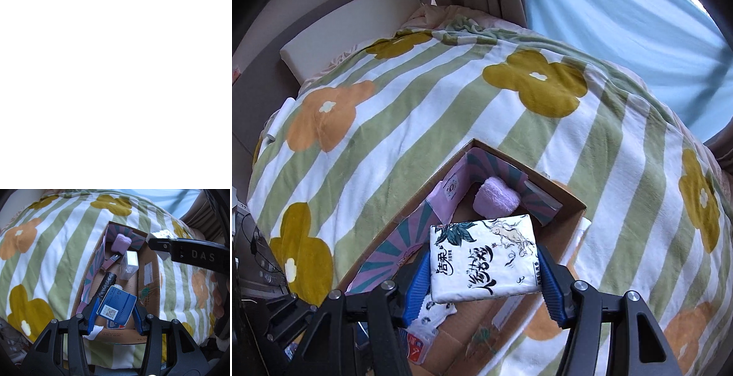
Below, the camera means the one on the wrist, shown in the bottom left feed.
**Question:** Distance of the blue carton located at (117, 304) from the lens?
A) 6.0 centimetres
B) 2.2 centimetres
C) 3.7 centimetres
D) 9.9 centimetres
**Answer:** D

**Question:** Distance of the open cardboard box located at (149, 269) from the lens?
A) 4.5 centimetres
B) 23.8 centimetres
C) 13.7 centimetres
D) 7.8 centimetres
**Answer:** B

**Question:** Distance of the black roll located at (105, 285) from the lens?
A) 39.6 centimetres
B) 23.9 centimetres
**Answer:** B

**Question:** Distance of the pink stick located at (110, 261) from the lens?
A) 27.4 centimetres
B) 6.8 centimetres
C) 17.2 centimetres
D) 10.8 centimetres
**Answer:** A

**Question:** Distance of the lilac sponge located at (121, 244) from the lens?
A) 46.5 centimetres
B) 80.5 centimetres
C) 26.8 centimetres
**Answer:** C

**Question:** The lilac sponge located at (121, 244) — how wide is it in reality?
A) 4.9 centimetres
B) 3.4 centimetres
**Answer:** A

